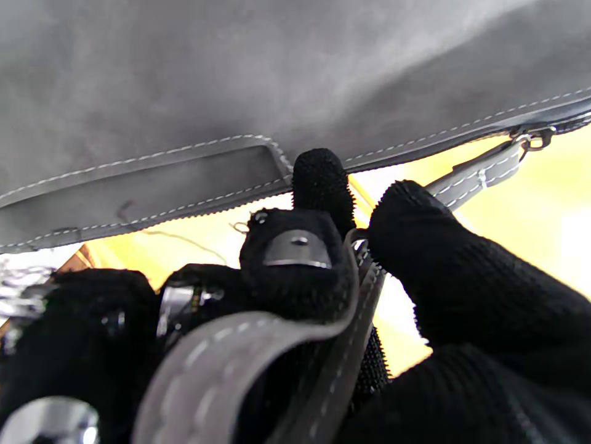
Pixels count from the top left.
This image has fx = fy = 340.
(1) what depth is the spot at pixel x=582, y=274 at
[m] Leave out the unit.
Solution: 0.663
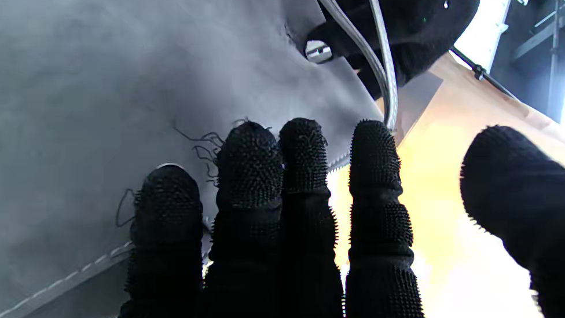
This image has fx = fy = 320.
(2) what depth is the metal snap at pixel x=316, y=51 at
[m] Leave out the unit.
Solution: 0.192
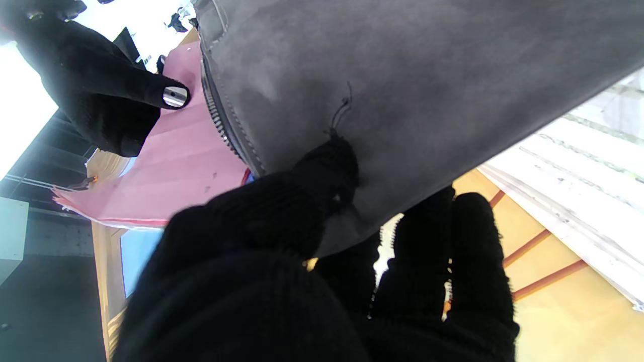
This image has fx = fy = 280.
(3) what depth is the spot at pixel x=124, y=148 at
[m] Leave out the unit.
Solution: 0.218
